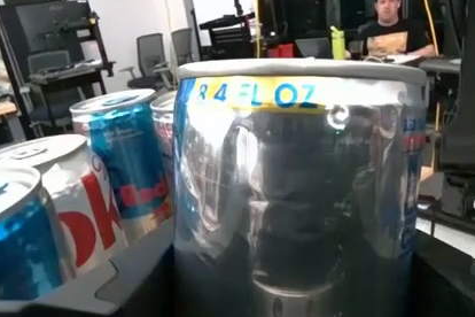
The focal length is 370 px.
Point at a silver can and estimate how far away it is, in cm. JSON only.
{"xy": [300, 130], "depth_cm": 6.4}
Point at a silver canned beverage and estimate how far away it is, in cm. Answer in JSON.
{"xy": [76, 180], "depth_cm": 17.6}
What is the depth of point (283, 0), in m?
2.985
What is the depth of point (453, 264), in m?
0.072
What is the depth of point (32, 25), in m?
3.066
